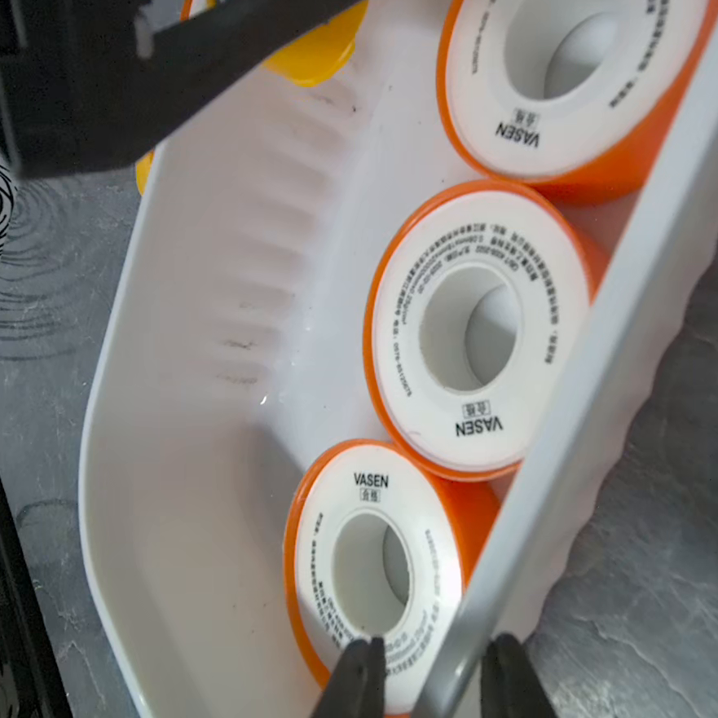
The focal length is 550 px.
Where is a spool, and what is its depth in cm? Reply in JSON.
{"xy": [384, 534], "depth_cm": 15.9}
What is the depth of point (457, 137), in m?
0.148
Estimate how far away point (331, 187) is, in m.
0.207
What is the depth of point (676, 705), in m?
0.127
